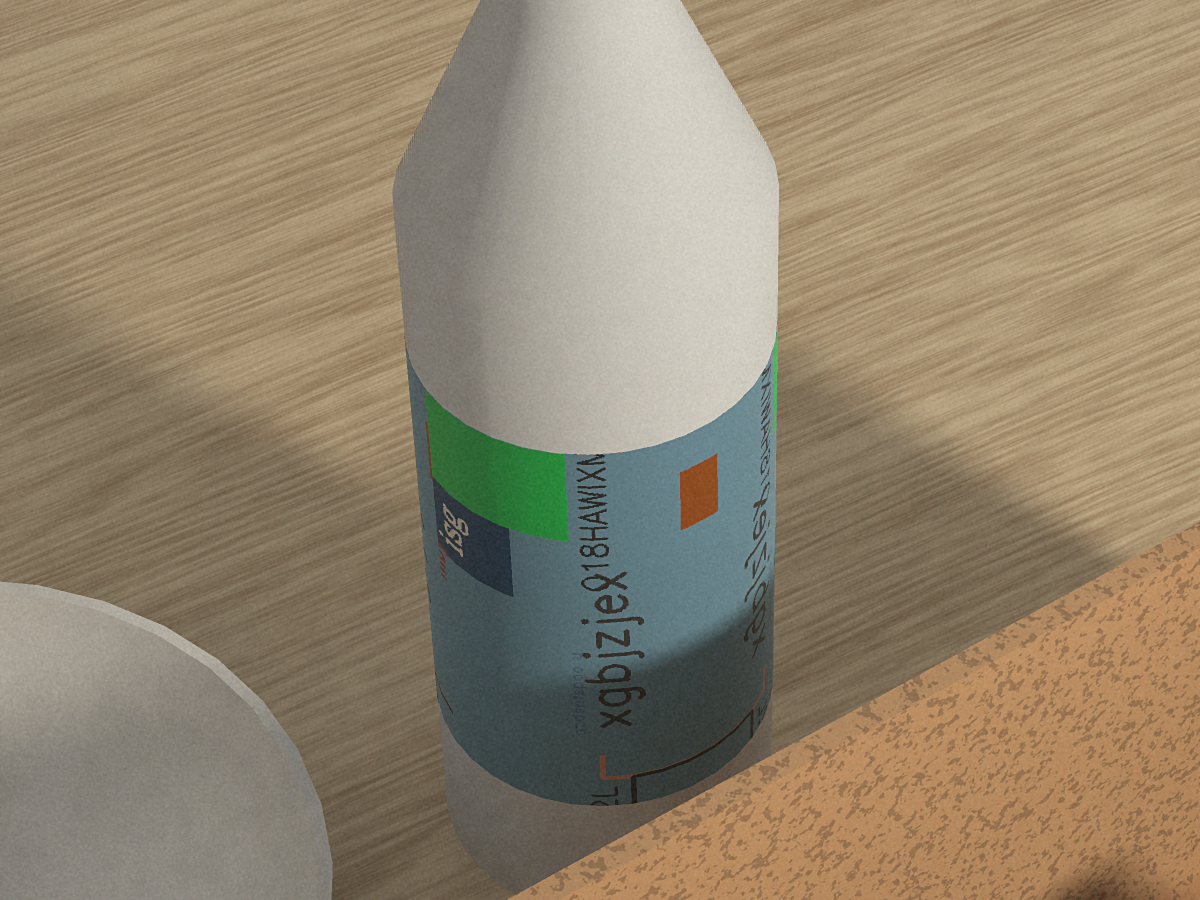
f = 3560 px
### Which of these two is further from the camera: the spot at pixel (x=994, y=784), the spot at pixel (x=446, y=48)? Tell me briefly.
The spot at pixel (x=446, y=48) is farther.

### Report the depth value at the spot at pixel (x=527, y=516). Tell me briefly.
I'd say 714 millimeters.

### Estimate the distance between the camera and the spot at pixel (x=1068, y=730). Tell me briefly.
About 732 millimeters.

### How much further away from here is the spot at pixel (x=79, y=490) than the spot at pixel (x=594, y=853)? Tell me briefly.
Estimated 236 millimeters.

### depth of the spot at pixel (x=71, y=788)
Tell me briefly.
821 millimeters, roughly.

